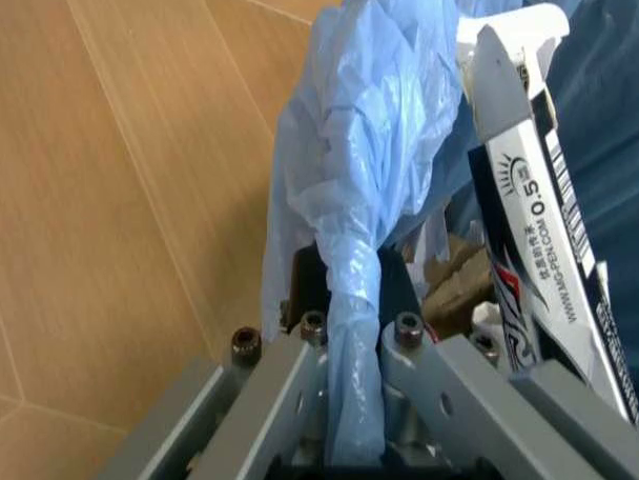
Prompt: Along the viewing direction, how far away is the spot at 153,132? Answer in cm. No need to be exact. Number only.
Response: 37

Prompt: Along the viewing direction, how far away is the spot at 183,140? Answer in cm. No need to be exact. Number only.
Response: 37

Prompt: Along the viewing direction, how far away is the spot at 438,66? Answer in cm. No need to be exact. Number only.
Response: 12

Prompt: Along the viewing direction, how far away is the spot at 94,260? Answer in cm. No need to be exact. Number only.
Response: 32

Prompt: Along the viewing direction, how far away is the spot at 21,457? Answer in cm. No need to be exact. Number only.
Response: 27

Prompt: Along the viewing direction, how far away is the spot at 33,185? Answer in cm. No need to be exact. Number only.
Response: 33

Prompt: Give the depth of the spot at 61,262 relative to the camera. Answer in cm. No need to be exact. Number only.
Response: 31

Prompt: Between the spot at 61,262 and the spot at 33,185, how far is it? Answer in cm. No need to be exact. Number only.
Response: 7

